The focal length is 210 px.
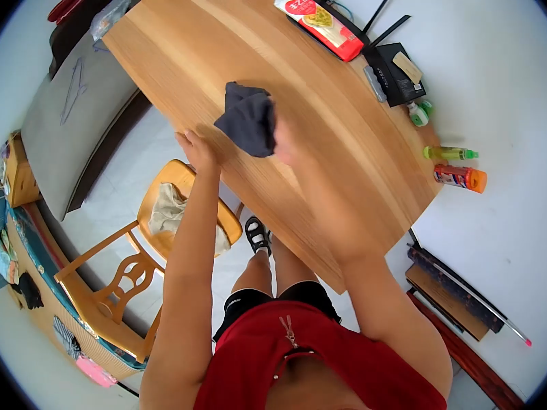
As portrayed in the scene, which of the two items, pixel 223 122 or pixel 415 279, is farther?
pixel 415 279

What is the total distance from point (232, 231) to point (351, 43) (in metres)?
0.790

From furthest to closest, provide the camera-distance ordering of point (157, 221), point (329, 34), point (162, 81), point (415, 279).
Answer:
point (415, 279)
point (157, 221)
point (162, 81)
point (329, 34)

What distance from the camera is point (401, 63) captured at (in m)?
0.380

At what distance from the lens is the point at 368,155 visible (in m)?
0.510

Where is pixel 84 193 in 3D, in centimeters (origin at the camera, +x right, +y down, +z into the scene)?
(-124.9, -5.5, 95.6)

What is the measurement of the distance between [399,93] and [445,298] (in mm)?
1499

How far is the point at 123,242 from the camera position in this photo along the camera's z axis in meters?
1.847

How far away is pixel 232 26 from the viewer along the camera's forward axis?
15.64 inches

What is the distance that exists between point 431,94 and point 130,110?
4.658 feet

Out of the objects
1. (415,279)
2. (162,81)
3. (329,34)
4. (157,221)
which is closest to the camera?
(329,34)

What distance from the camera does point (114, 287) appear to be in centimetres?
56.1

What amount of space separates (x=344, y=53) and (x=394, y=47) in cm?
15.7

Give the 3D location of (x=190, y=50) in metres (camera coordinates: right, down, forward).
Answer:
(-0.222, -0.398, 0.406)

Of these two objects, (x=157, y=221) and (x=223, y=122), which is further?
(x=157, y=221)

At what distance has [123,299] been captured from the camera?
21.86 inches

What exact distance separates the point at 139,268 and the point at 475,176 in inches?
48.64

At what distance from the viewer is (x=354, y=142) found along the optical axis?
0.498 meters

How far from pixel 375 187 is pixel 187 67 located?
1.952 feet

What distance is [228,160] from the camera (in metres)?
0.493

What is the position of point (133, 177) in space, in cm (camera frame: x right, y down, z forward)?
(-98.9, -17.7, 123.4)

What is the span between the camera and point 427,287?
1.209 meters
